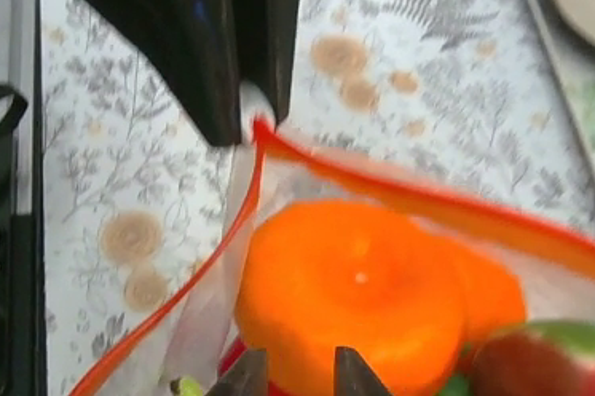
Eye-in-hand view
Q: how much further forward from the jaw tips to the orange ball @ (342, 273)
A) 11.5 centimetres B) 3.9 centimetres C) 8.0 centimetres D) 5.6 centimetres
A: D) 5.6 centimetres
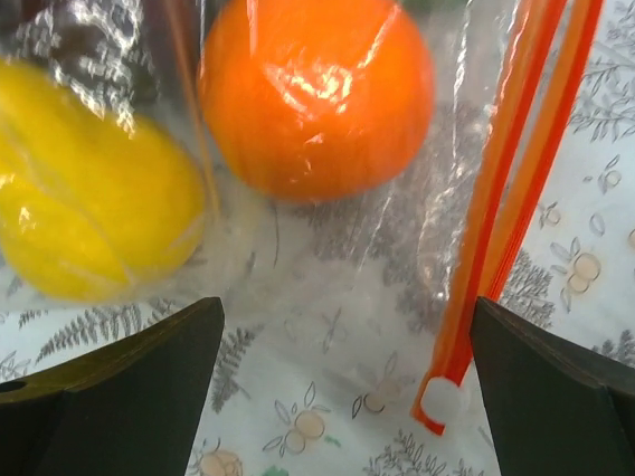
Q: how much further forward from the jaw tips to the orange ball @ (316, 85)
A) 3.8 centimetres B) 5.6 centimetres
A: A) 3.8 centimetres
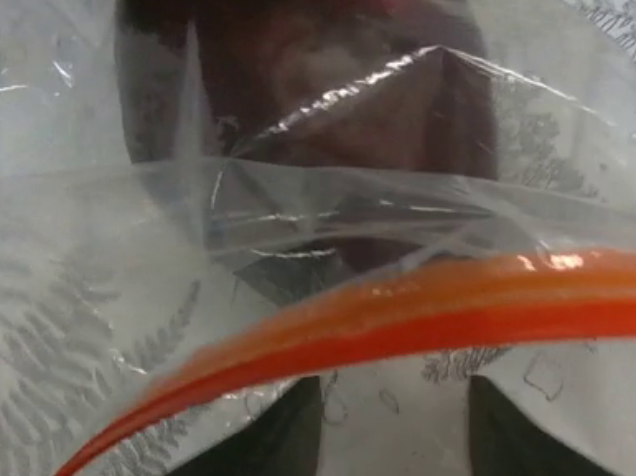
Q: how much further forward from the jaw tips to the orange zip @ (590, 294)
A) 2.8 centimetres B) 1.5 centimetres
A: A) 2.8 centimetres
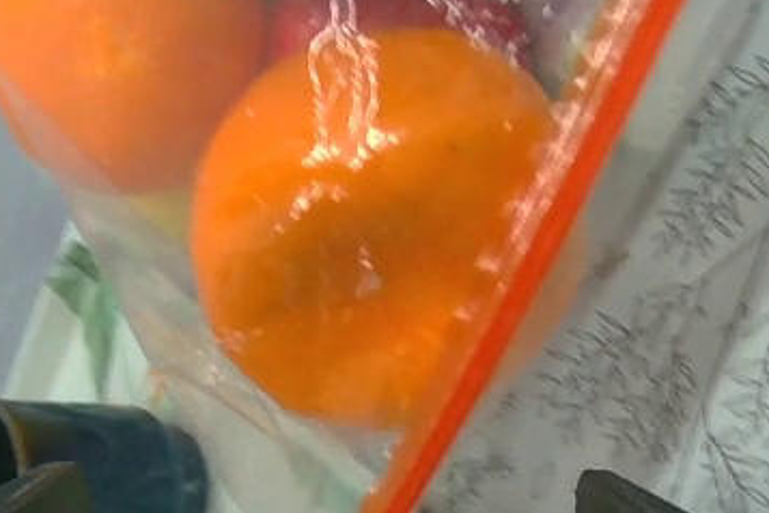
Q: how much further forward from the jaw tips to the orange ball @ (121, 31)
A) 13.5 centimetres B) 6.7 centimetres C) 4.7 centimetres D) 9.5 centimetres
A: D) 9.5 centimetres
